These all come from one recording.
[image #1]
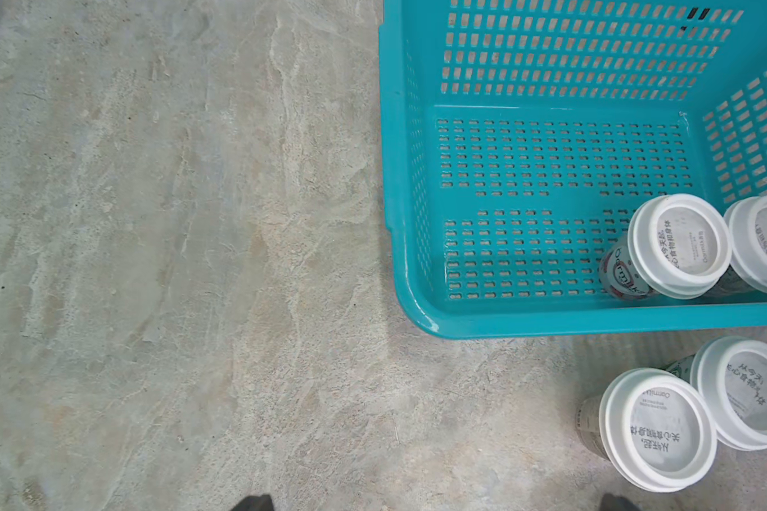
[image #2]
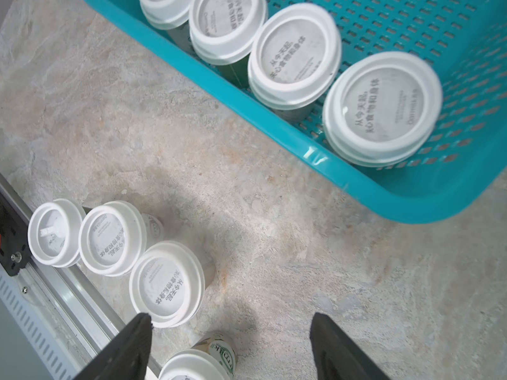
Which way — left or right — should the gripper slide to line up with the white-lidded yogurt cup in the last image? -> left
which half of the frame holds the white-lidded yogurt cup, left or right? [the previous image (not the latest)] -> right
